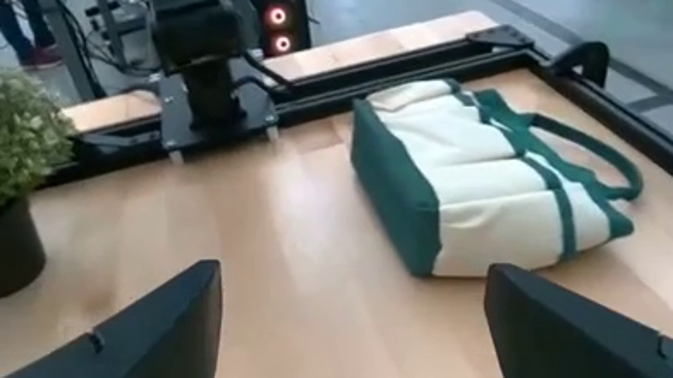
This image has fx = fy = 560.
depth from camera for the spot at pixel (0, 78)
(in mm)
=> 389mm
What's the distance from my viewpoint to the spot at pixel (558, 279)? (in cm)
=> 41.2cm
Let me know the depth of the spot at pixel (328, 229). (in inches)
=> 19.0in
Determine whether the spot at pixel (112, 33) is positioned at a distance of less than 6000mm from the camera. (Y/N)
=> Y
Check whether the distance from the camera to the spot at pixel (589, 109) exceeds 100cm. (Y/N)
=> N
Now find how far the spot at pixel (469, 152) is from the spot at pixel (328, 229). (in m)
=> 0.136m
